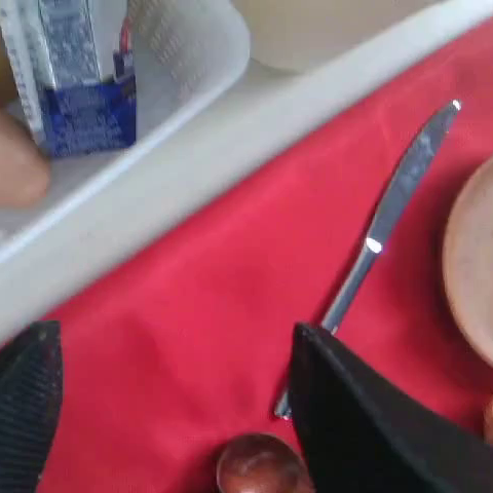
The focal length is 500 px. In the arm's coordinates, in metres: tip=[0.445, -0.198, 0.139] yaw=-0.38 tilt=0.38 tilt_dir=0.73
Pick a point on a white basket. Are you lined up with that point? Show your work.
White basket: pixel (192, 45)
Spot straight below the gripper: (131, 281)
Gap right in the picture ≈ 0.024 m
Gap up in the picture ≈ 0.109 m
Picture right, in the arm's axes = (cos(yaw), sin(yaw)) = (cos(-0.38), sin(-0.38)) = (0.929, -0.371)
Picture up, in the arm's axes = (-sin(yaw), cos(yaw)) = (0.371, 0.929)
Move = gap right × picture right + gap up × picture up = 0.024 × (0.929, -0.371) + 0.109 × (0.371, 0.929) = (0.063, 0.092) m
New position = tip + move = (0.445, -0.198) + (0.063, 0.092) = (0.508, -0.106) m
Length of the move = √(0.063² + 0.092²) = 0.112 m
Lined up (within 0.02 m)? 0.112 ≥ 0.02, so no
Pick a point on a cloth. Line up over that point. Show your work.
Cloth: pixel (176, 343)
Spot straight below the gripper: (131, 281)
Gap right in the picture ≈ 0.024 m
Gap up in the picture ≈ -0.034 m
Picture right, in the arm's axes = (cos(yaw), sin(yaw)) = (cos(-0.38), sin(-0.38)) = (0.929, -0.371)
Picture up, in the arm's axes = (-sin(yaw), cos(yaw)) = (0.371, 0.929)
Move = gap right × picture right + gap up × picture up = 0.024 × (0.929, -0.371) + (-0.034) × (0.371, 0.929) = (0.010, -0.040) m
New position = tip + move = (0.445, -0.198) + (0.010, -0.040) = (0.455, -0.238) m
Length of the move = √(0.010² + (-0.040)²) = 0.041 m
Lined up to begin with (within 0.02 m)? 0.041 ≥ 0.02, so no
